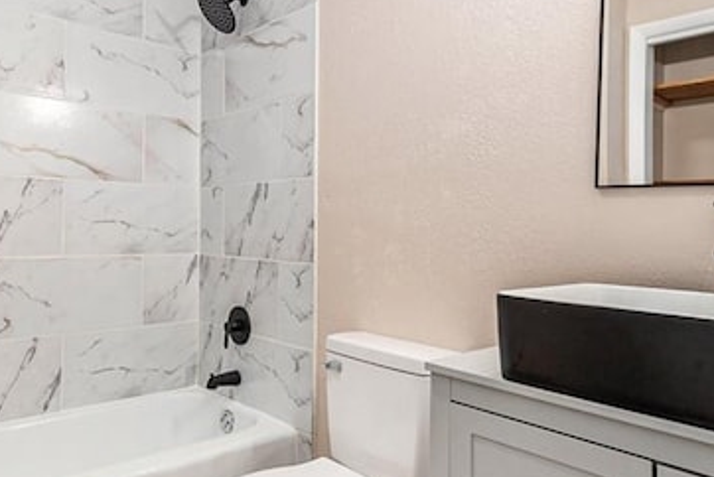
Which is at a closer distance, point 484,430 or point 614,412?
point 614,412

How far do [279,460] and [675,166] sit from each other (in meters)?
1.58

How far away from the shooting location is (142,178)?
2.47m

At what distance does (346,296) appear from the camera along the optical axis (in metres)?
2.03

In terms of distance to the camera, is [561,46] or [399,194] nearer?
[561,46]

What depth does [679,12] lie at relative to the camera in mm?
1336

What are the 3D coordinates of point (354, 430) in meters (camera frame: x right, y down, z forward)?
(-0.01, 0.56, 1.75)

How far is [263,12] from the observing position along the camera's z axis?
7.74ft

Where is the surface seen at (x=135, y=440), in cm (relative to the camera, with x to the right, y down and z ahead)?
(-91, 82, 240)

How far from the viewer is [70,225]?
226 cm

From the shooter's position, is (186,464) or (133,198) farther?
(133,198)

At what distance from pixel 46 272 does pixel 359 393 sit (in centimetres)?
131

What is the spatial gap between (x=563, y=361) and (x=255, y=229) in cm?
155

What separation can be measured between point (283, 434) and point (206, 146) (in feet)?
4.20

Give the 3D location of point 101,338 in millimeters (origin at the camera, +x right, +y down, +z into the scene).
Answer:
(-1032, 401, 2355)

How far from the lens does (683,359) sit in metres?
0.93

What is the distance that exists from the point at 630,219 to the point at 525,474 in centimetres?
62

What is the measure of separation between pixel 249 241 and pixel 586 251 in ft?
4.52

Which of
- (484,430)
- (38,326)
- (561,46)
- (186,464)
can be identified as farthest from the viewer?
(38,326)

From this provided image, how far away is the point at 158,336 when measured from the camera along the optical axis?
2.53 m

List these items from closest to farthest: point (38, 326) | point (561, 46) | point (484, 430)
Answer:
point (484, 430), point (561, 46), point (38, 326)

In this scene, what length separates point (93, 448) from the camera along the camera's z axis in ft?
7.51

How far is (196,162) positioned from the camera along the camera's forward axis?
8.68 ft
